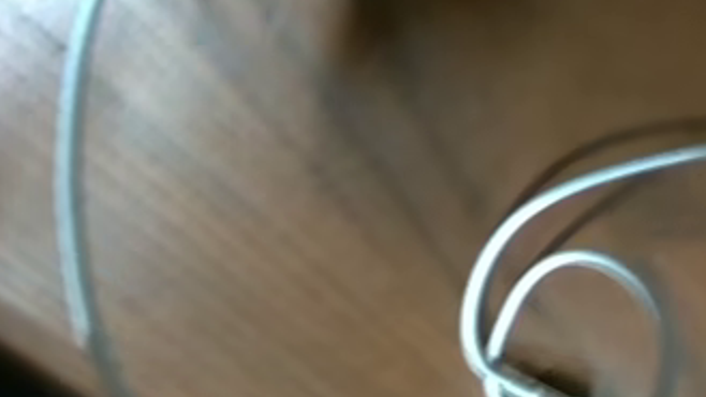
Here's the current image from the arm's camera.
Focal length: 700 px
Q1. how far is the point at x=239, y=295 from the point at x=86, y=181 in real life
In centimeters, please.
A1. 4.4 centimeters

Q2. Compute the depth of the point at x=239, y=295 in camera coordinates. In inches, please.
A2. 6.7 inches

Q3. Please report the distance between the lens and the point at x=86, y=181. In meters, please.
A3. 0.153 meters

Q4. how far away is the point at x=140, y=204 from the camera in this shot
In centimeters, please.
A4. 15.6 centimeters

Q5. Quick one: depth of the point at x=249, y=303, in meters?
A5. 0.172 meters

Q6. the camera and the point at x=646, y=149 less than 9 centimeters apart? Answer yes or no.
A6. no

